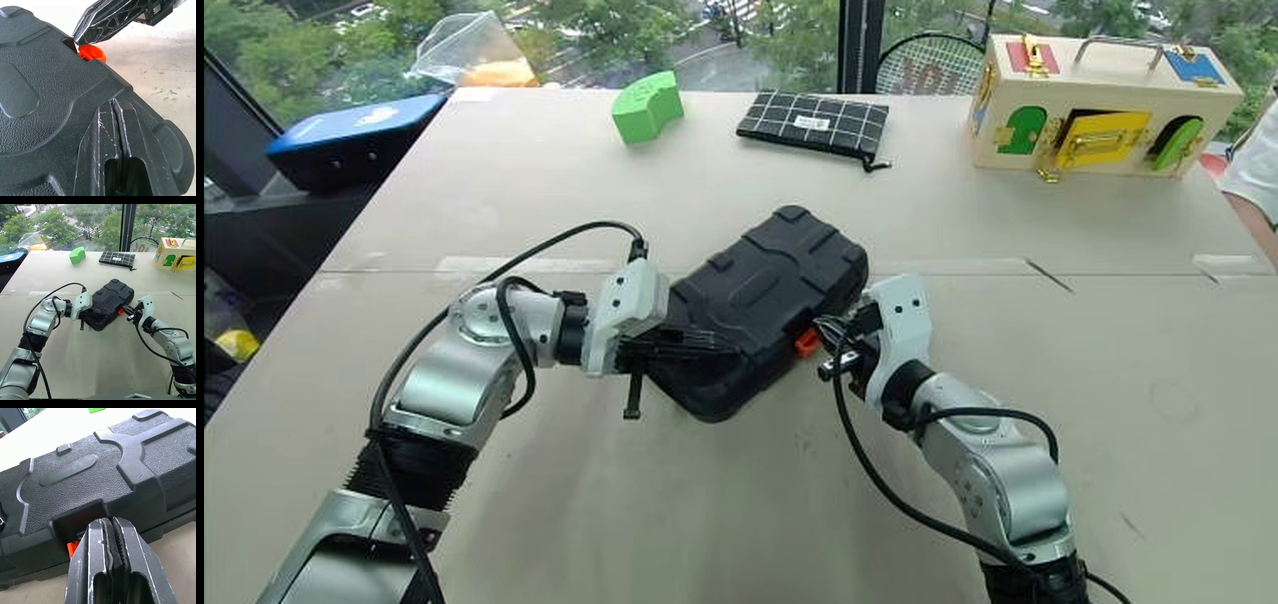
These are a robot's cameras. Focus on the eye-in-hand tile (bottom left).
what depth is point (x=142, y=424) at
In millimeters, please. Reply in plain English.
From where the picture was taken, point (x=142, y=424) is about 158 millimeters away.
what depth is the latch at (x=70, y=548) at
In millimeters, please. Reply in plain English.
From where the picture was taken, the latch at (x=70, y=548) is about 105 millimeters away.
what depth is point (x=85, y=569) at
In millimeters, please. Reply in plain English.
From where the picture was taken, point (x=85, y=569) is about 57 millimeters away.
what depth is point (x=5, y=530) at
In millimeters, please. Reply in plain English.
From where the picture was taken, point (x=5, y=530) is about 114 millimeters away.
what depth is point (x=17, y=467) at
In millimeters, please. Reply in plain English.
From where the picture was taken, point (x=17, y=467) is about 181 millimeters away.
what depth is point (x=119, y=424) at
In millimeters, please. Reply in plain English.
From where the picture was taken, point (x=119, y=424) is about 176 millimeters away.
